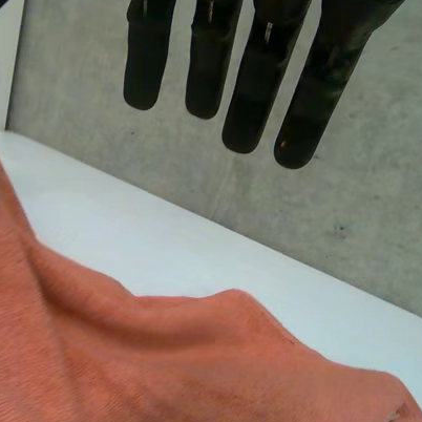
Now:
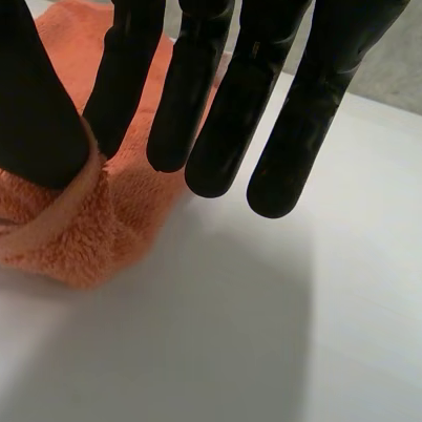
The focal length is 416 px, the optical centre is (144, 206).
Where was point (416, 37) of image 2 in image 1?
out of view
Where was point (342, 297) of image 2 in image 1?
out of view
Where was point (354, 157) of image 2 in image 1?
out of view
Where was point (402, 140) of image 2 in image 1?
out of view
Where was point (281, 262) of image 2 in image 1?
out of view
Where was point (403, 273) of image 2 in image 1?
out of view
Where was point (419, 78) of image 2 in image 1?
out of view
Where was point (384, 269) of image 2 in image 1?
out of view
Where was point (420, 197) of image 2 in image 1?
out of view
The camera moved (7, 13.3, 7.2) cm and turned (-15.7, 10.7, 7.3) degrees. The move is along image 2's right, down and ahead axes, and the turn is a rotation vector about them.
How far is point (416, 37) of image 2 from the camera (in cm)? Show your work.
Match in image 1: out of view, so can't triangulate
Depth ~ 53.6 cm
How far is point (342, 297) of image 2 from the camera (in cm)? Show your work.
Match in image 1: out of view, so can't triangulate
Depth ~ 27.3 cm
